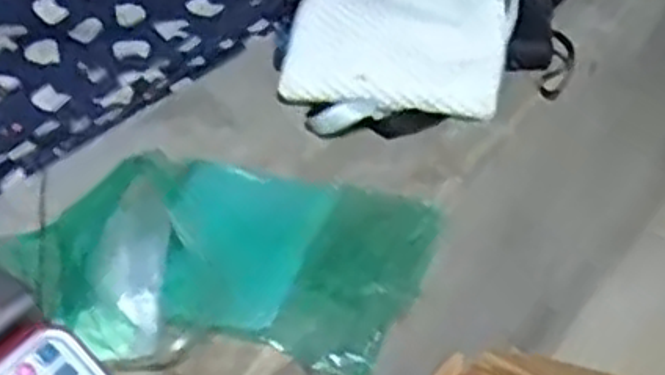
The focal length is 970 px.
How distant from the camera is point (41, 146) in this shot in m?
0.959

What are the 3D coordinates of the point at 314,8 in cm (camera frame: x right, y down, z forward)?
(-2.0, -19.6, 105.6)

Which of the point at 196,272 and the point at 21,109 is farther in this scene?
the point at 21,109

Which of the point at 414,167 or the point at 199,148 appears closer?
the point at 414,167

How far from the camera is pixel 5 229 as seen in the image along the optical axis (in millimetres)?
865

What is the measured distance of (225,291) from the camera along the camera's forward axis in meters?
0.770

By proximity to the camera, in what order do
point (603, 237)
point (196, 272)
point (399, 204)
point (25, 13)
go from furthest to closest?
point (603, 237)
point (25, 13)
point (399, 204)
point (196, 272)

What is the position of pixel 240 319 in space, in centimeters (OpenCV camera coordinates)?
(-7.2, 10.3, 76.6)

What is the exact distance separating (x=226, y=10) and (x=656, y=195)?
634 millimetres

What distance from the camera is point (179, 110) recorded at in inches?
40.09

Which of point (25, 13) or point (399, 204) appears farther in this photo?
point (25, 13)

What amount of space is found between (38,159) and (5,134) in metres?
0.039

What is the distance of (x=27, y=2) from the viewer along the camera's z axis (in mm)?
955

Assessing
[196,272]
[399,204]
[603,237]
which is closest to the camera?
[196,272]

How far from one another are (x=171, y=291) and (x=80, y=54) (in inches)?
14.09

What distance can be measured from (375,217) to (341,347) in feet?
0.462

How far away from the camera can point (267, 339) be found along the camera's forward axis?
74.6 centimetres

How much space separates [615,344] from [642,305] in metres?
0.068

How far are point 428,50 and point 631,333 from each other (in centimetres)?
60.5

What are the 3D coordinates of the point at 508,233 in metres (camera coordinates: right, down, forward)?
(0.227, 0.058, 1.242)

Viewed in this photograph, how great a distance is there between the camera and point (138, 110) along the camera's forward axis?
3.358 feet

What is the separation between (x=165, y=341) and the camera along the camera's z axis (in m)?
0.753

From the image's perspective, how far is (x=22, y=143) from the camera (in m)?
0.953
